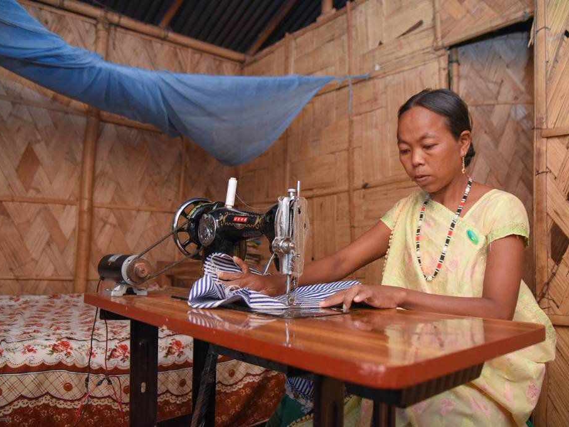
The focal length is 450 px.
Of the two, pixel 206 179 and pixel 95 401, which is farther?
pixel 206 179

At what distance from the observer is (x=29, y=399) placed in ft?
6.57

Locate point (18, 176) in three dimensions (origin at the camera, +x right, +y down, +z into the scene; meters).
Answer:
(-2.42, -0.33, 4.13)

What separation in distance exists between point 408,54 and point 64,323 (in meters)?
3.07

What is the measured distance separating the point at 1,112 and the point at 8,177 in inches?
23.2

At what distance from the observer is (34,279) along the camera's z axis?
4131 mm

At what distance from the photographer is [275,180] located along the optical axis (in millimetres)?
4809

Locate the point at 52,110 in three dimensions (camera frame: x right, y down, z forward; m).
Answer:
(-2.21, -0.98, 4.30)

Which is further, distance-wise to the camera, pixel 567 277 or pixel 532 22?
pixel 532 22

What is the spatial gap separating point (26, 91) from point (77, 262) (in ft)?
5.38

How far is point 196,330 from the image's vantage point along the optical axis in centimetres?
94

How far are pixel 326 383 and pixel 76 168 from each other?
4229mm

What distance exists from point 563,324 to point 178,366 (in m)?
1.95

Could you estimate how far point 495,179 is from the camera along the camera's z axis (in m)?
3.58

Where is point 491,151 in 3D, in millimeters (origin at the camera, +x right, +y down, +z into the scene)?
(1657, -495, 3620)

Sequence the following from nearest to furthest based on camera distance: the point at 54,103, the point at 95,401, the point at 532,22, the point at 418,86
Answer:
1. the point at 95,401
2. the point at 532,22
3. the point at 418,86
4. the point at 54,103

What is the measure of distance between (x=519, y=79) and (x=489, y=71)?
0.77 ft

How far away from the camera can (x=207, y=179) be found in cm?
518

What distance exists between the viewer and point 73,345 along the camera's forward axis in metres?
2.19

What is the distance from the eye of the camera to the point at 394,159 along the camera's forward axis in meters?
3.60

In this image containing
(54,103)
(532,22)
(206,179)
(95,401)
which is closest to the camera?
(95,401)

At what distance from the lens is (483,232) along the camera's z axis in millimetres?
1500

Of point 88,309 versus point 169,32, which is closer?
point 88,309
